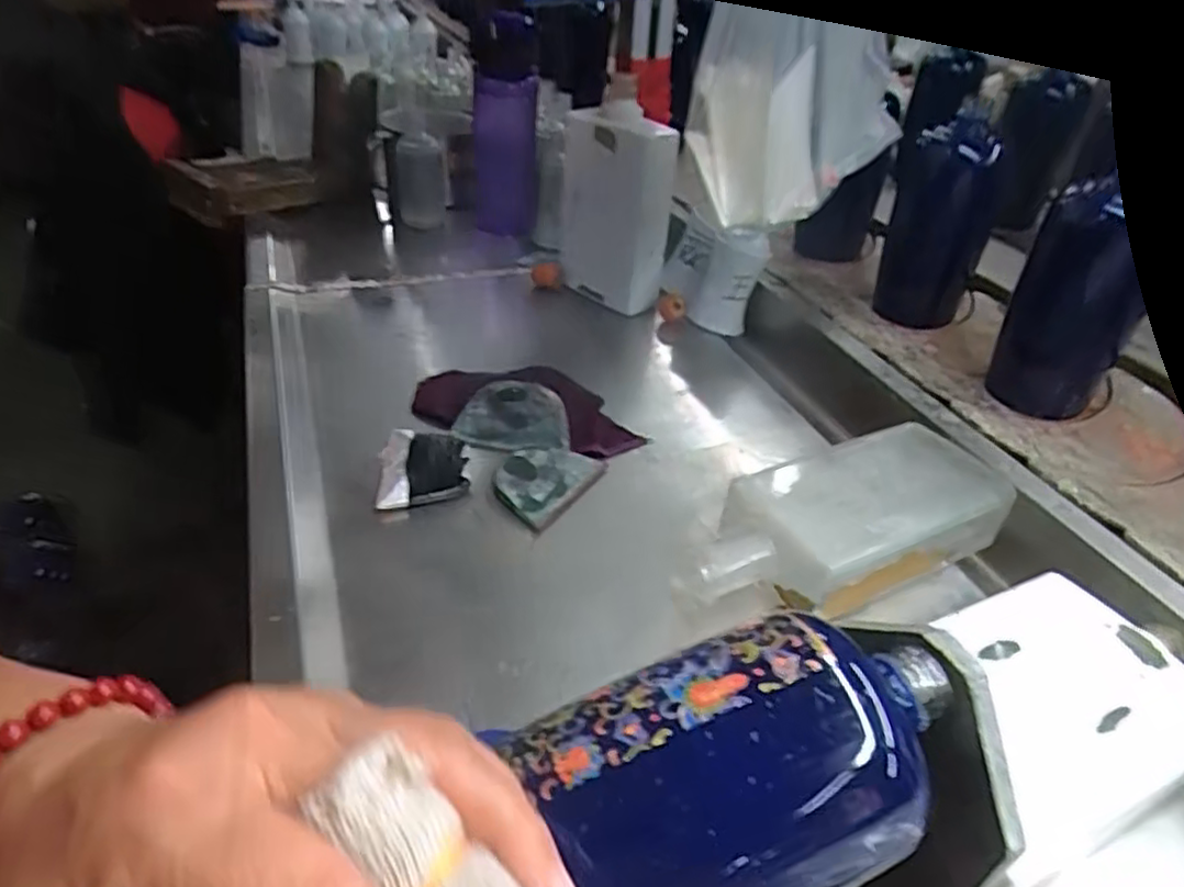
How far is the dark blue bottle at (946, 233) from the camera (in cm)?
66.9
